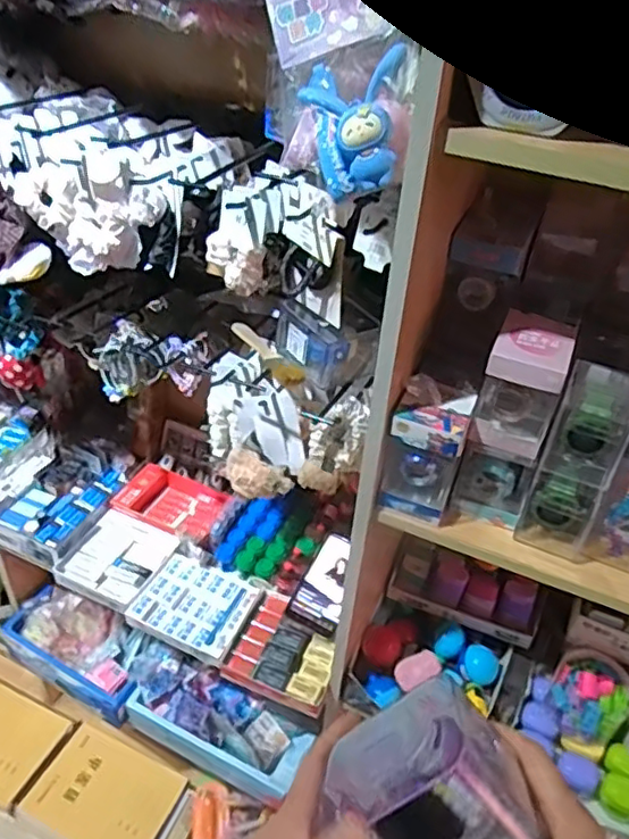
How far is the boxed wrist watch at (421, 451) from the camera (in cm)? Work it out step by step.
Endpoints: (468, 395), (436, 523)
Physical size: about 12.3 cm
Size in the image = sqrt((468 - 436)^2 + (523 - 395)^2) = 132 px
Focal length: about 670 px
Distance = focal length * physical size / size in the image = 670 * 12.3 / 132 = 62.4 cm
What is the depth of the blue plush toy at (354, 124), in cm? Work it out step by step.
Endpoints: (403, 43), (337, 200)
Physical size: about 12.7 cm
Size in the image = sqrt((403 - 337)^2 + (200 - 43)^2) = 170 px
Distance = focal length * physical size / size in the image = 670 * 12.7 / 170 = 50.1 cm
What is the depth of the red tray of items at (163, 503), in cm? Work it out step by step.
Endpoints: (127, 483), (216, 521)
Physical size: about 15.7 cm
Size in the image = sqrt((216 - 127)^2 + (521 - 483)^2) = 97 px
Distance = focal length * physical size / size in the image = 670 * 15.7 / 97 = 108.4 cm
